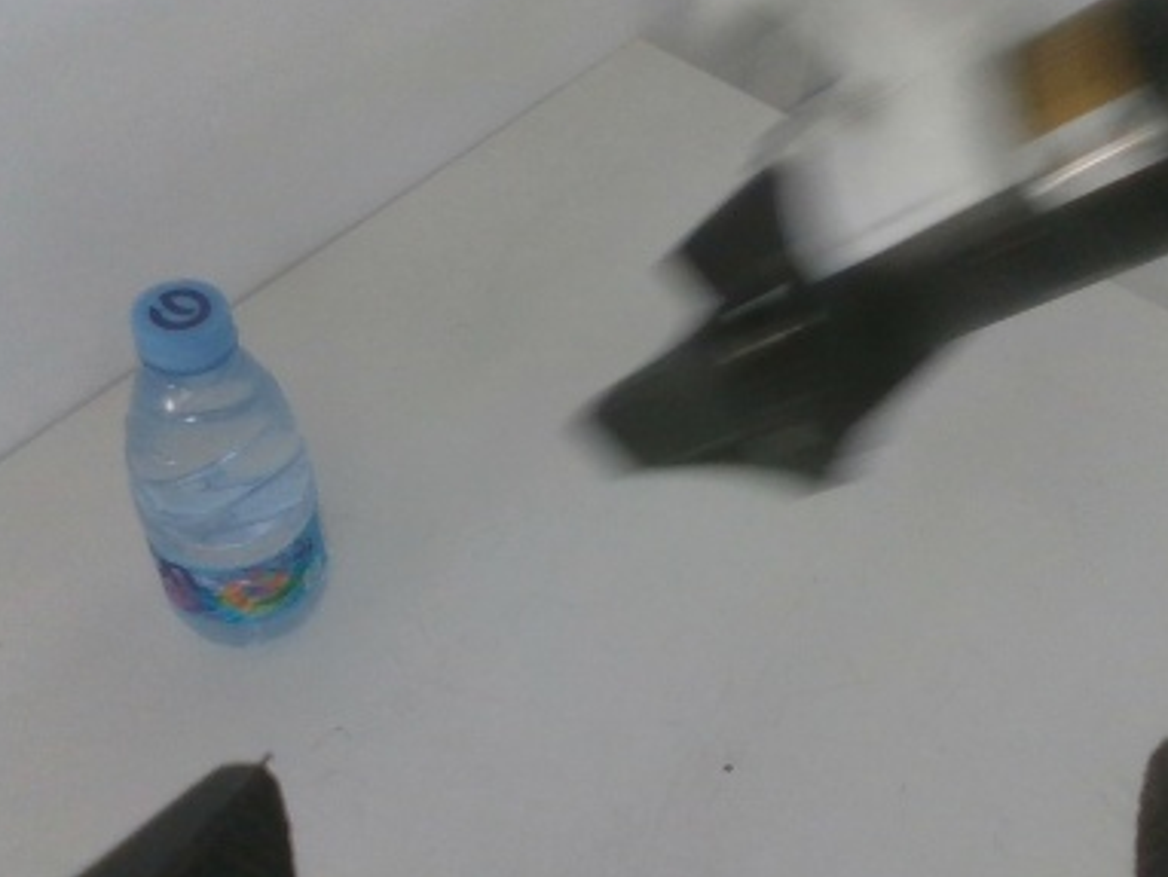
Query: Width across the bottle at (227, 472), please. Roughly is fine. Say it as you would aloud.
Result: Fifty-nine millimetres.
